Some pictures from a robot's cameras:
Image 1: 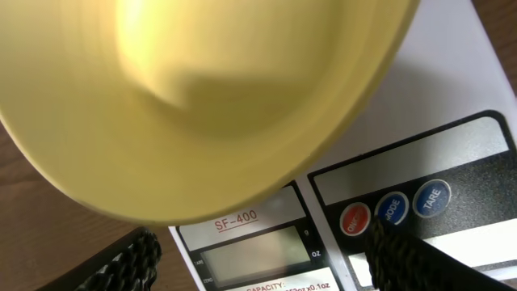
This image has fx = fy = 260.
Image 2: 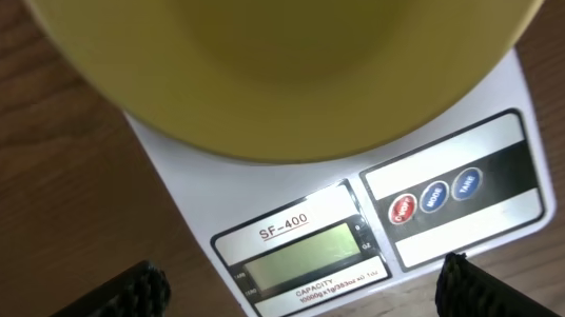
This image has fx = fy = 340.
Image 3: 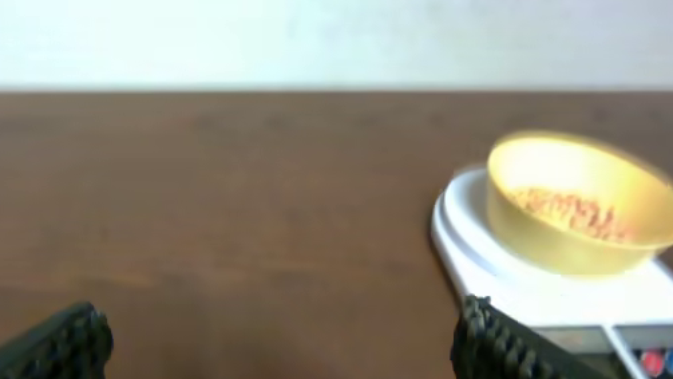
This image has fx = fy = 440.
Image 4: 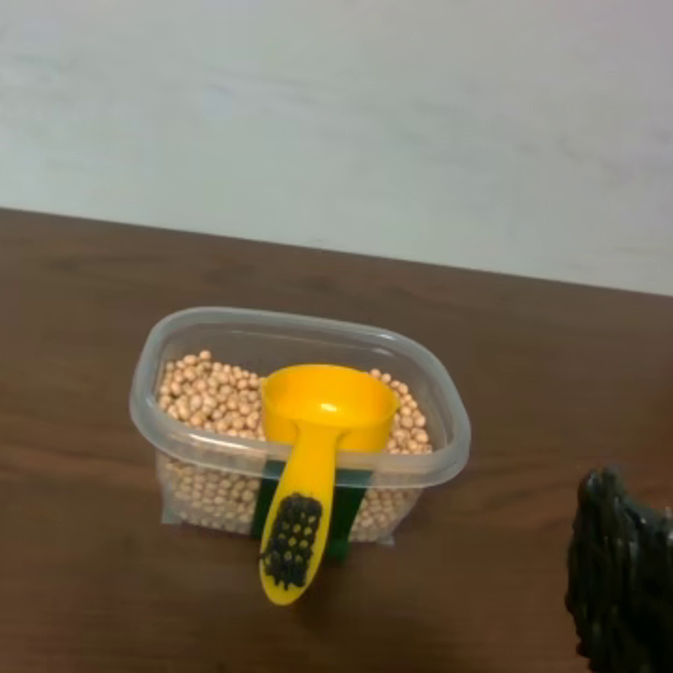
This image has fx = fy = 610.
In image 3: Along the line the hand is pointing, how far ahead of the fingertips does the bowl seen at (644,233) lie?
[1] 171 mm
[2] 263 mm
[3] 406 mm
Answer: 1
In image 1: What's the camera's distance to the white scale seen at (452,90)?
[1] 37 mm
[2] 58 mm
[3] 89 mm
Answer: 3
